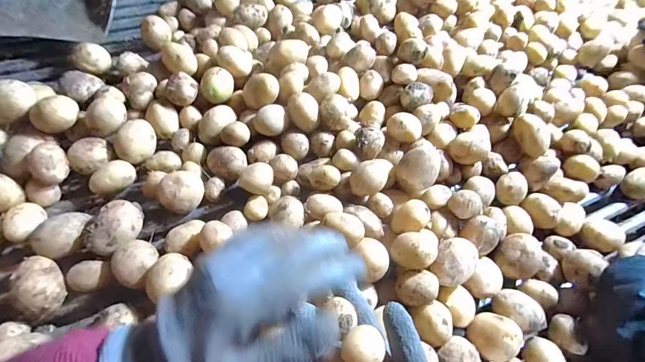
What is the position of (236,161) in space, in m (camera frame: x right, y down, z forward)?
(-0.113, -0.026, 0.415)

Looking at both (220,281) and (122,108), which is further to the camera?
(122,108)

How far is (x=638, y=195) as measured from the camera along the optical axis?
50.3 centimetres

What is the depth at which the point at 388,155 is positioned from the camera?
44.5cm

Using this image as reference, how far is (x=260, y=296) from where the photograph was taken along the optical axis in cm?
18.6

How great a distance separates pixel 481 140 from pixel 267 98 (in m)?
0.308

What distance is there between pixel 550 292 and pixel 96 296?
0.529 metres

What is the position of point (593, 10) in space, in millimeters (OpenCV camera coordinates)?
(613, -385, 710)

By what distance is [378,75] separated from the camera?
0.493 meters

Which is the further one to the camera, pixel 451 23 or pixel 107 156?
pixel 451 23

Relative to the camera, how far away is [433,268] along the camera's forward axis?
36.2 cm

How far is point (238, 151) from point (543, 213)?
42.5 cm

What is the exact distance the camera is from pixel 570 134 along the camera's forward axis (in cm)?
49.8

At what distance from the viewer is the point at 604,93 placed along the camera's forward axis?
0.605 metres

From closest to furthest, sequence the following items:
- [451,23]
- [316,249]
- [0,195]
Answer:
1. [316,249]
2. [0,195]
3. [451,23]

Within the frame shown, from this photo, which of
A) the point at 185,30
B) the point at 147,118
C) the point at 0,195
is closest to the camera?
the point at 0,195

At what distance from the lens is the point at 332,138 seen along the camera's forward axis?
0.447 m

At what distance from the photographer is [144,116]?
0.450 meters

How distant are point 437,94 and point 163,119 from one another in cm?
41.2

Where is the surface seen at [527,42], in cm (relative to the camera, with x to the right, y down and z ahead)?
(39.6, -26.7, 60.6)

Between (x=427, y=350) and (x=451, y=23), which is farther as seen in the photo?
(x=451, y=23)

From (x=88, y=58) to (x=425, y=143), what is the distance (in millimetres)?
510

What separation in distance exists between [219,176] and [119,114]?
0.493 feet
